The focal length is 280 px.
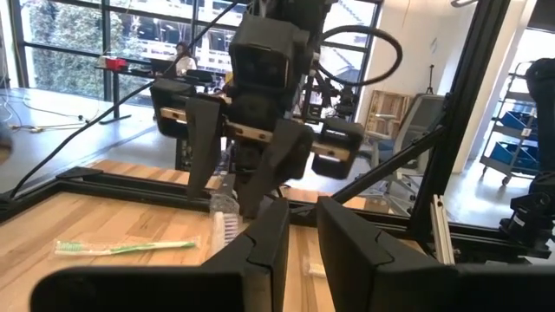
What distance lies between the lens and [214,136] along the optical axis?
0.218 metres

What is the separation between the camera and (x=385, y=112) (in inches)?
159.43

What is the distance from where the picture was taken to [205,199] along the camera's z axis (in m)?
0.574

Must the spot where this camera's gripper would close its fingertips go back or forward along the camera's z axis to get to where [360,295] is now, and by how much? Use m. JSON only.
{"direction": "back", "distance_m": 0.044}

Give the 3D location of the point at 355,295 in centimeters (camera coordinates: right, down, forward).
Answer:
(1.9, 3.3, 6.8)

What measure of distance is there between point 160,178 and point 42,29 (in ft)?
16.219

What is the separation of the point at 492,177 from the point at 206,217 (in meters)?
4.497

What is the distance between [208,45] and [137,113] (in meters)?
1.582

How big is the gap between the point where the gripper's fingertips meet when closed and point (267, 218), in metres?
0.029

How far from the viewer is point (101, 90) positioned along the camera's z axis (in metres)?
4.216

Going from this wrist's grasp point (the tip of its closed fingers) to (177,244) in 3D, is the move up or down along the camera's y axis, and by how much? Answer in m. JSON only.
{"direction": "down", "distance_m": 0.118}

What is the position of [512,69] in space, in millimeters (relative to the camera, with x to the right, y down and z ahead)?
(2995, -1139, 3558)

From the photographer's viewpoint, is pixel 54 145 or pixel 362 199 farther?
pixel 54 145

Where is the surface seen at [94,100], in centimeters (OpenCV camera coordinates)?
(-283.3, -89.5, 425.5)

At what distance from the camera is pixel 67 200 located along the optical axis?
520mm

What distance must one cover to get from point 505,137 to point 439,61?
51.37 inches

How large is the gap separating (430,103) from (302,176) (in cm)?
221.0

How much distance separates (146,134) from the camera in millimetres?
3631

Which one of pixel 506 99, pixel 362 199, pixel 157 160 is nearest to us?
pixel 362 199

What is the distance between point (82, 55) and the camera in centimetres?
406.9

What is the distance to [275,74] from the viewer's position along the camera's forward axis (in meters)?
0.221

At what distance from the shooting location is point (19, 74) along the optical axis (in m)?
4.147

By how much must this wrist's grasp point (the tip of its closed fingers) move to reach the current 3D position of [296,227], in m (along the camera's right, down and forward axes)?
(0.023, 0.117, 0.446)

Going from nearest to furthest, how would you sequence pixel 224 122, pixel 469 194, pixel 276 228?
pixel 276 228, pixel 224 122, pixel 469 194

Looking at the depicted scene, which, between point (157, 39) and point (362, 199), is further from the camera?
point (157, 39)

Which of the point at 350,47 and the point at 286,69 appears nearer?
the point at 286,69

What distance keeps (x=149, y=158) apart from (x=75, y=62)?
98.27 inches
